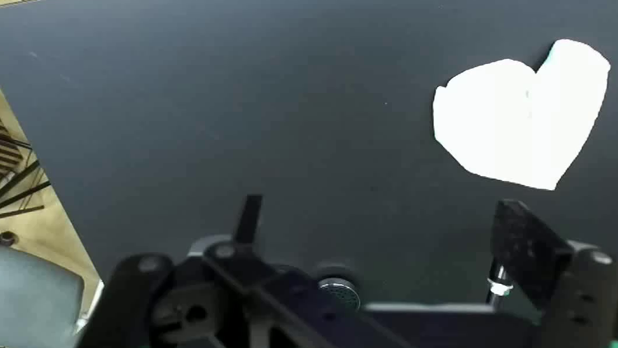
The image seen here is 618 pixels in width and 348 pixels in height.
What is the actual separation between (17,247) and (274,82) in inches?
87.39

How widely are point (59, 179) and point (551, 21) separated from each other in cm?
78.3

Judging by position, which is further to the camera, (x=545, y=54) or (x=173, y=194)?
(x=173, y=194)

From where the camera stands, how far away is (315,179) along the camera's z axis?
0.696 metres

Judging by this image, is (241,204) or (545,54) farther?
(241,204)

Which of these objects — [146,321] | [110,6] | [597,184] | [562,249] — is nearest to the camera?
[146,321]

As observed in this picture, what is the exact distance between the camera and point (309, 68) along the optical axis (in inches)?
23.62

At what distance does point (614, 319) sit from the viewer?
0.288 feet

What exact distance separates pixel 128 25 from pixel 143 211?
12.67 inches

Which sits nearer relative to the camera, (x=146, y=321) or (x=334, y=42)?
(x=146, y=321)

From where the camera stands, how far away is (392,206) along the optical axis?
0.713 meters

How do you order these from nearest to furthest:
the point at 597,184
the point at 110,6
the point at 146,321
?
the point at 146,321 < the point at 110,6 < the point at 597,184

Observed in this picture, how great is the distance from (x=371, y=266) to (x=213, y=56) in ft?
1.494

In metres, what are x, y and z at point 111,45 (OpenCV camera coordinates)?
(-0.278, -0.182, 0.597)

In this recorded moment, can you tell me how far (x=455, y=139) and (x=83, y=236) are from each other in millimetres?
672

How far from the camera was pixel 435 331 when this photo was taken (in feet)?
0.298

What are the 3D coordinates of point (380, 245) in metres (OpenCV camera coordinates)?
(0.125, 0.126, 0.758)

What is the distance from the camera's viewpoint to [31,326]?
1371 millimetres

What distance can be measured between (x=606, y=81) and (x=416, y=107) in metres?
0.247

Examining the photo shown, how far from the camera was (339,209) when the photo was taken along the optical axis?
28.47 inches

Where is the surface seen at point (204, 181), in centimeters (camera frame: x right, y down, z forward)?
(-17.5, 1.3, 71.0)

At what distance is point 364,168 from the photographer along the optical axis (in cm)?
67.9

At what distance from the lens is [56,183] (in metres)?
0.729
